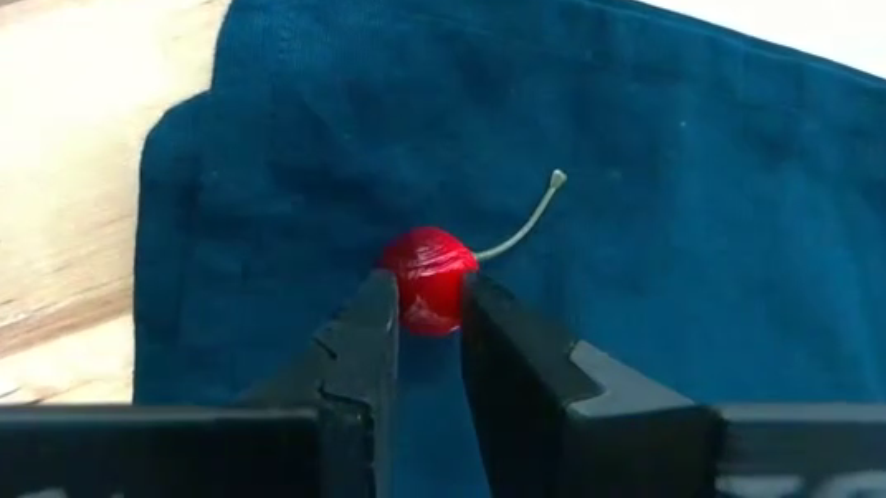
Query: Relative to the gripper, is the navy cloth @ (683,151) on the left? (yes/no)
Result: no
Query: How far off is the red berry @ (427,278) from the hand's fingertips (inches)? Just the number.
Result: 0.2
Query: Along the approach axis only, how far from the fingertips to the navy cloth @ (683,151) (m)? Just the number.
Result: 0.028
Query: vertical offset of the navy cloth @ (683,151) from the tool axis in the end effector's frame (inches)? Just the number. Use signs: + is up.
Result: 0.9
